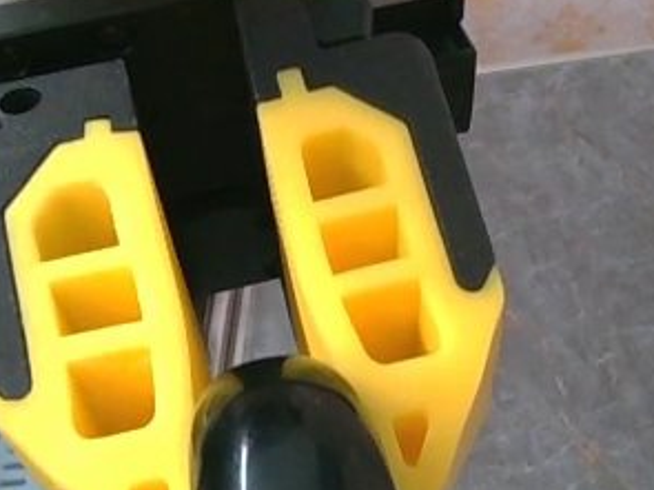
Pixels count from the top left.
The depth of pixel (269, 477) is 3.3 in.
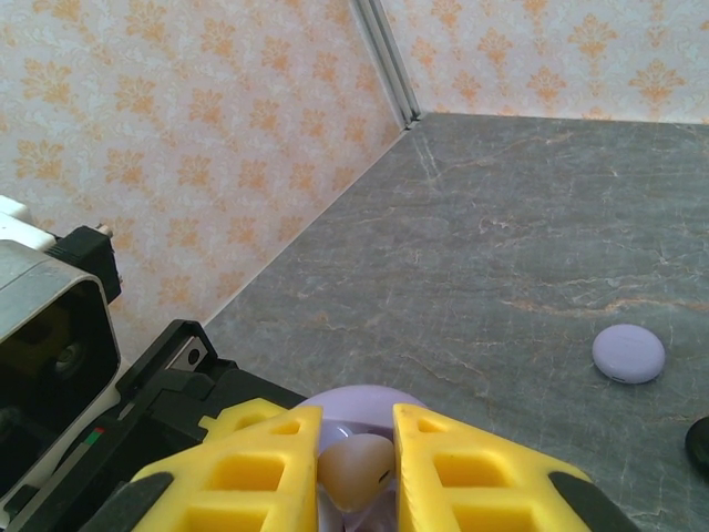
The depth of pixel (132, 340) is 25.8 in.
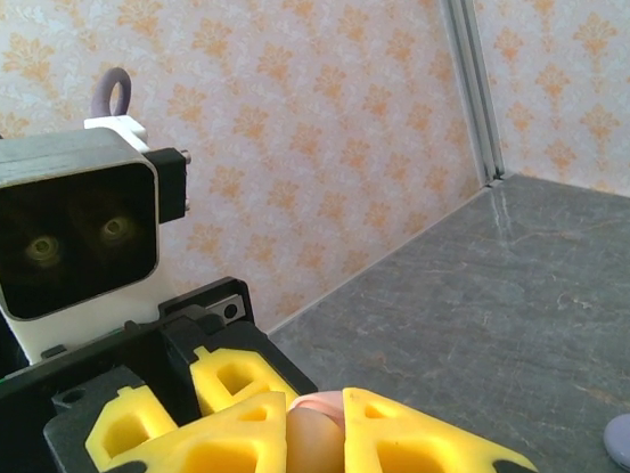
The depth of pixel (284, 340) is 26.1 in.
